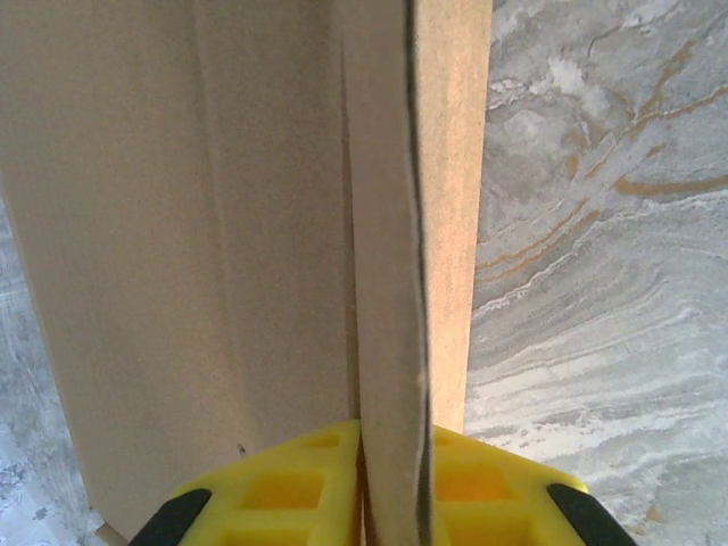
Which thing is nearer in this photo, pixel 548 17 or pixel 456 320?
pixel 548 17

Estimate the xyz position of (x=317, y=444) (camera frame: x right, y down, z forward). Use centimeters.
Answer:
(-0.9, 3.0, 7.7)

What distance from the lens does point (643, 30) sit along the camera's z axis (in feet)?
0.294

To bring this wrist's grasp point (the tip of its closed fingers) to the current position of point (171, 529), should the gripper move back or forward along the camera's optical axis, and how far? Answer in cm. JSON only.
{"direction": "back", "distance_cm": 3.8}

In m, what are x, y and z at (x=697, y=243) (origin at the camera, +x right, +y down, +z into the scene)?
(0.070, -0.006, 0.094)

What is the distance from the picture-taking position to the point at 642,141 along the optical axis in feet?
0.311

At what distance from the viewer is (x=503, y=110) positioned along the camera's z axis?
109 millimetres

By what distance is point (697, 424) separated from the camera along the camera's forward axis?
0.342 ft

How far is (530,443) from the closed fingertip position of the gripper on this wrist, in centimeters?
6.2

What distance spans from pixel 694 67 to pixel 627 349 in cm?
6.3

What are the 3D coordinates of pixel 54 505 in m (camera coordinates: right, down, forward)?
(-0.360, 0.264, 0.503)

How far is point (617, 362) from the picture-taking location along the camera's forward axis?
111 mm

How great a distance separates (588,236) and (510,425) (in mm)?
62

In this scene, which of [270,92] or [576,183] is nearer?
[576,183]

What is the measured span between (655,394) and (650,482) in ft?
0.085

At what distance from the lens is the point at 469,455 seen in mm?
72

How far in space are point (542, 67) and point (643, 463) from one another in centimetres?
10.2

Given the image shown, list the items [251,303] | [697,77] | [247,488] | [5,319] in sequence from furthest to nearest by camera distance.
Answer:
[5,319]
[251,303]
[697,77]
[247,488]

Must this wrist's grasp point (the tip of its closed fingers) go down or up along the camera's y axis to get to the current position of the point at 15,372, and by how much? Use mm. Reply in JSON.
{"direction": "down", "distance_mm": 62}

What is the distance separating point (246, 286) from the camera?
0.161 metres

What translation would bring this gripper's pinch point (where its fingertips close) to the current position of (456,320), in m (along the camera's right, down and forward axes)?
(0.024, -0.021, 0.037)

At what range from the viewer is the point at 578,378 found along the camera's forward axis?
117 millimetres

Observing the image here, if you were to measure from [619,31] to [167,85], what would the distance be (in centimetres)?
13.8

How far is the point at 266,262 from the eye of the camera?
0.151 meters

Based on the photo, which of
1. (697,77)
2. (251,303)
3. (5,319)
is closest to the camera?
(697,77)

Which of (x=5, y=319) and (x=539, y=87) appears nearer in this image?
(x=539, y=87)
